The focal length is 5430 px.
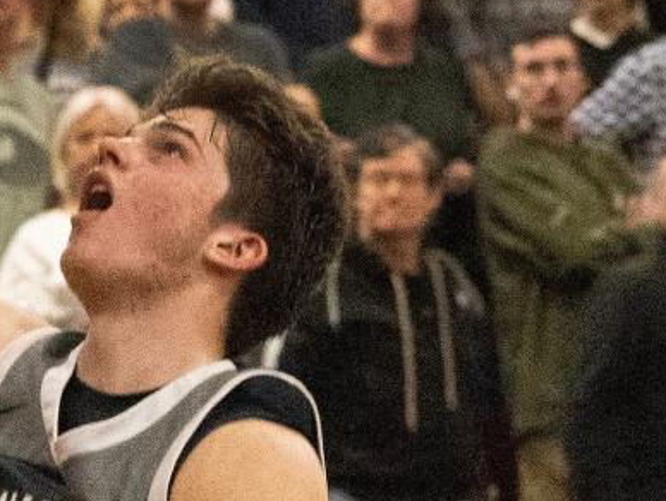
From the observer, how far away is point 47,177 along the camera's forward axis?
15.4 metres

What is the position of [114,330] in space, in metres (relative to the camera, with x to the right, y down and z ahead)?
(-0.23, 0.09, 5.78)

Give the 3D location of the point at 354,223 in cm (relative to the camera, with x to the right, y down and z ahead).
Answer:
(6, -7, 1467)

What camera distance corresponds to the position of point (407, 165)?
46.6ft

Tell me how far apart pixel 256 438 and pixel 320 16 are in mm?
12334

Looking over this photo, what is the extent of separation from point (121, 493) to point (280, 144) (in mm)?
602

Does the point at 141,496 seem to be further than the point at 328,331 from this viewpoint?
No

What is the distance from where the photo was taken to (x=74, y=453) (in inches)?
221

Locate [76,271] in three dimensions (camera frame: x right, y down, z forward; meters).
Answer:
(-0.27, 0.02, 5.78)

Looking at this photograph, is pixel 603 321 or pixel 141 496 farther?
pixel 603 321

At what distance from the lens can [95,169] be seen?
230 inches

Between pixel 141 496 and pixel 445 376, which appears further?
pixel 445 376

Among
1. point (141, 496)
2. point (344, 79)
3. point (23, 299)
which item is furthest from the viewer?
point (344, 79)

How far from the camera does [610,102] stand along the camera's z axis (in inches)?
667

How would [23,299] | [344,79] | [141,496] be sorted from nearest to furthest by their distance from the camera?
1. [141,496]
2. [23,299]
3. [344,79]

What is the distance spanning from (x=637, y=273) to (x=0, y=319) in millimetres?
8991

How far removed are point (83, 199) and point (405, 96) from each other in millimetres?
10533

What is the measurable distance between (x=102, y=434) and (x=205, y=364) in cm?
19

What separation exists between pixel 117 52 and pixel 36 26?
2.58 feet

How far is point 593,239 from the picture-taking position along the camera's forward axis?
613 inches

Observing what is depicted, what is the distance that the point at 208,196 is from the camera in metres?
5.88

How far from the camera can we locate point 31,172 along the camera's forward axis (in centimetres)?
1547

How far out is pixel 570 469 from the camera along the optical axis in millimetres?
14620
